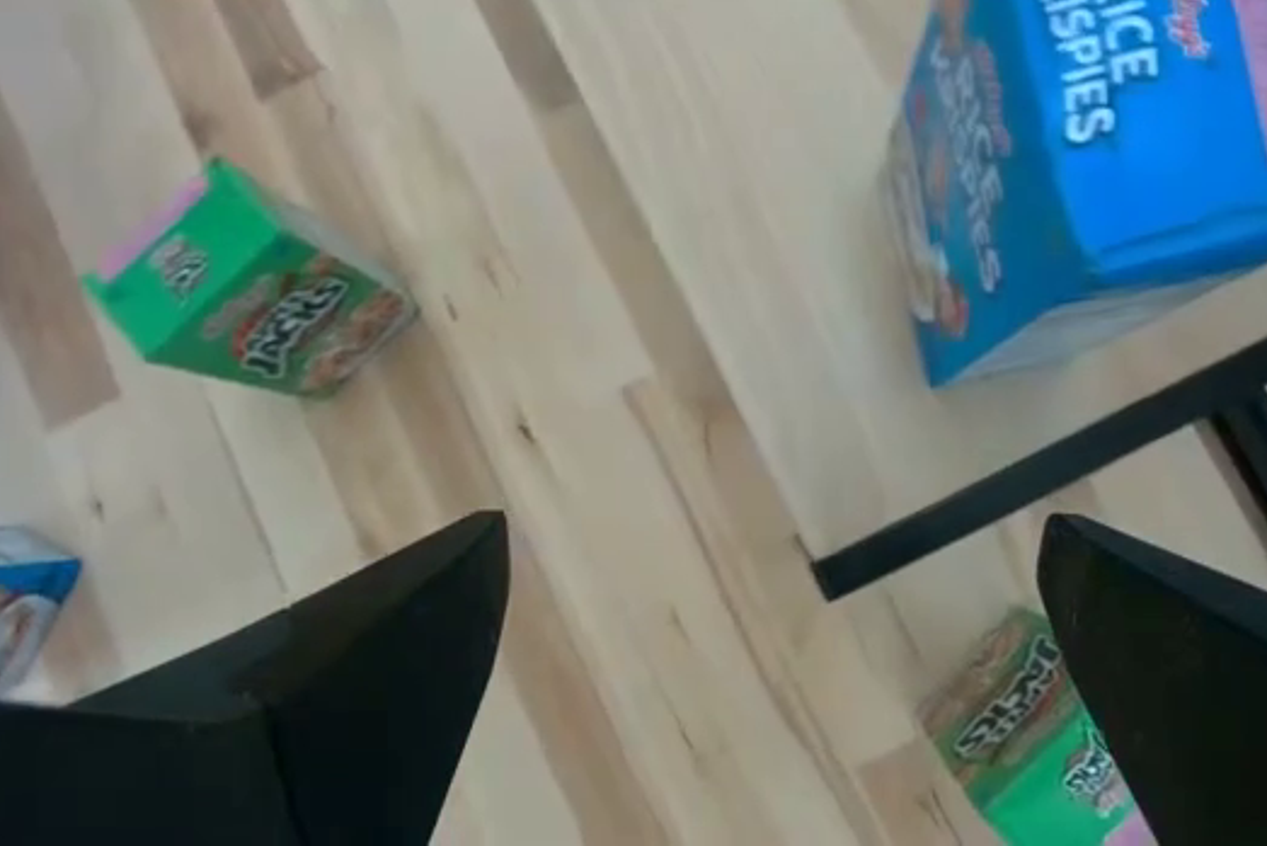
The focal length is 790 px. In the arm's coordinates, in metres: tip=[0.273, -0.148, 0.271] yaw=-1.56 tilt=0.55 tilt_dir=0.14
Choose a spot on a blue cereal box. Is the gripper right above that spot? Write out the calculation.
Blue cereal box: at (1115, 166)
Where the gripper would land: (773, 558)
Offset right in the image ≈ 0.051 m
Offset up in the image ≈ 0.057 m
Image right, in the arm's axes = (cos(yaw), sin(yaw)) = (cos(-1.56), sin(-1.56)) = (0.011, -1.000)
Image up, in the arm's axes = (-sin(yaw), cos(yaw)) = (1.000, 0.011)
Move = offset right · image right + offset up · image up = 0.051 · (0.011, -1.000) + 0.057 · (1.000, 0.011) = (0.058, -0.050) m
New position = tip + move = (0.273, -0.148) + (0.058, -0.050) = (0.331, -0.198) m
Distance to move = √(0.058² + (-0.050)²) = 0.077 m
Lined up (within 0.02 m)? 0.077 ≥ 0.02, so no
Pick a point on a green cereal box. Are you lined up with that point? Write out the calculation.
Green cereal box: at (243, 296)
Where the gripper would land: (773, 558)
Offset right in the image ≈ -0.204 m
Offset up in the image ≈ 0.097 m
Image right, in the arm's axes = (cos(yaw), sin(yaw)) = (cos(-1.56), sin(-1.56)) = (0.011, -1.000)
Image up, in the arm's axes = (-sin(yaw), cos(yaw)) = (1.000, 0.011)
Move = offset right · image right + offset up · image up = -0.204 · (0.011, -1.000) + 0.097 · (1.000, 0.011) = (0.095, 0.205) m
New position = tip + move = (0.273, -0.148) + (0.095, 0.205) = (0.368, 0.057) m
Distance to move = √(0.095² + 0.205²) = 0.226 m
Lined up (within 0.02 m)? 0.226 ≥ 0.02, so no
